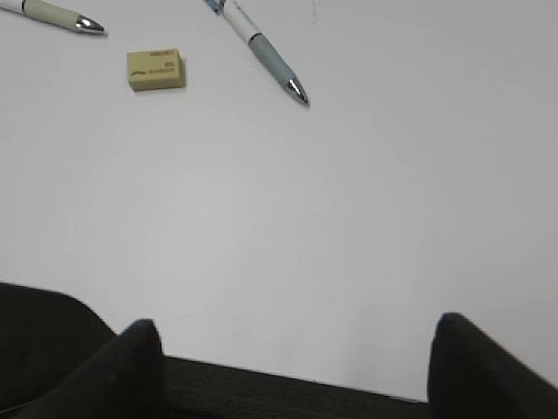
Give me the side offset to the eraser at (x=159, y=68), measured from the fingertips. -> 0.080 m to the left, roughly.
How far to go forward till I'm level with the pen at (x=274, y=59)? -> 0.254 m.
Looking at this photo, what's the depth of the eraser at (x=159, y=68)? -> It's roughly 0.333 m from the lens.
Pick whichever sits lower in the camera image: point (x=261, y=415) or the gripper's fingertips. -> In the camera image, point (x=261, y=415) appears lower than the gripper's fingertips.
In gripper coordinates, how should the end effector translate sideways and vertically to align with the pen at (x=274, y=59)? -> It's 0.010 m to the left and 0.038 m up in the gripper's frame.
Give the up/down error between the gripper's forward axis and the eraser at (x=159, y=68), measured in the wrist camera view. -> 0.033 m up in the wrist view.
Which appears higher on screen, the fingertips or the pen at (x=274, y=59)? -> In the image, the pen at (x=274, y=59) appears higher than the fingertips.
